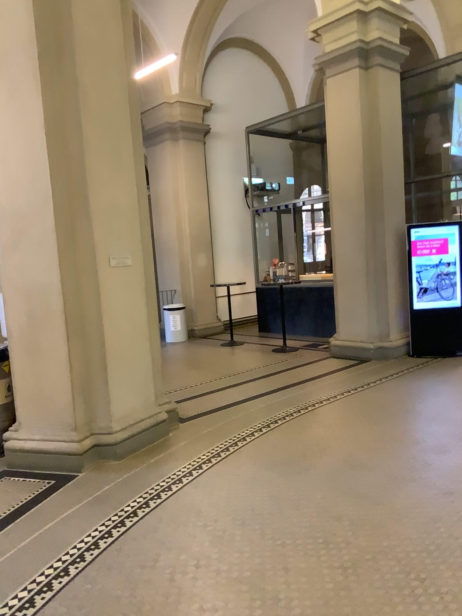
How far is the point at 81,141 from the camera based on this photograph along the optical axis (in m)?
3.96

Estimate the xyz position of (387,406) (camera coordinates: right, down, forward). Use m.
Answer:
(1.49, 1.00, 4.84)

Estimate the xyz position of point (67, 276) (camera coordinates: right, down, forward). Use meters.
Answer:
(-1.25, -0.19, 3.93)

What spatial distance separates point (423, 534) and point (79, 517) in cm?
201

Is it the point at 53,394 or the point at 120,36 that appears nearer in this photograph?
the point at 53,394

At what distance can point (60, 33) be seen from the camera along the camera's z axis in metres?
3.81

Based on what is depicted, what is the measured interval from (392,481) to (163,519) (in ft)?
4.90

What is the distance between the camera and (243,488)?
3.40m

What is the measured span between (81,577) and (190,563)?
1.78 ft

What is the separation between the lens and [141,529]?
297 centimetres

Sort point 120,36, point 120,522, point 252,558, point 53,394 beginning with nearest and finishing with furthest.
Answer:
point 252,558 < point 120,522 < point 53,394 < point 120,36

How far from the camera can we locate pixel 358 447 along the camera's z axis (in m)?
3.95

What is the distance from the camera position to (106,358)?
4.13 metres

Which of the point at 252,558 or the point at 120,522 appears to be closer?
the point at 252,558

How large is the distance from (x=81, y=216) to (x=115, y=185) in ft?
1.45

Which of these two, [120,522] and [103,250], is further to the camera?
[103,250]

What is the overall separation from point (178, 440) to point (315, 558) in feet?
6.61

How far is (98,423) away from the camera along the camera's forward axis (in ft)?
13.6

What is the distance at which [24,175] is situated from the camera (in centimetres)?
392

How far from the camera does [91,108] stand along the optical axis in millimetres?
4031

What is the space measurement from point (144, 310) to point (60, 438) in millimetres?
1243

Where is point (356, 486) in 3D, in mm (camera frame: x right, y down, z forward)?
(818, 1198, 3318)

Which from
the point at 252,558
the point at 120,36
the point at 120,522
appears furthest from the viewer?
the point at 120,36
